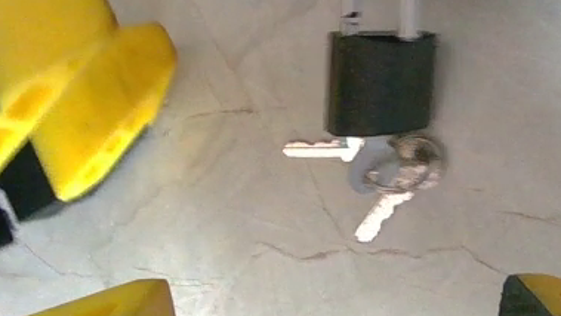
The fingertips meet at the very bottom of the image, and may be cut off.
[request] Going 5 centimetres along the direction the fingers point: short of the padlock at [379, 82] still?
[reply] yes
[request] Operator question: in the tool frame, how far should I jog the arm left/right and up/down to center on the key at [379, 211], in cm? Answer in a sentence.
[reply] The sideways and vertical offset from the gripper's axis to the key at [379, 211] is 1.4 centimetres to the right and 4.2 centimetres down.
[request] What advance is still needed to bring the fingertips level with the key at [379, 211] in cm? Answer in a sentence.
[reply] In the pointing direction, the distance still to close between the jaws and the key at [379, 211] is 7.9 centimetres.
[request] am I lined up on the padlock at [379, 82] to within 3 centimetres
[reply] yes
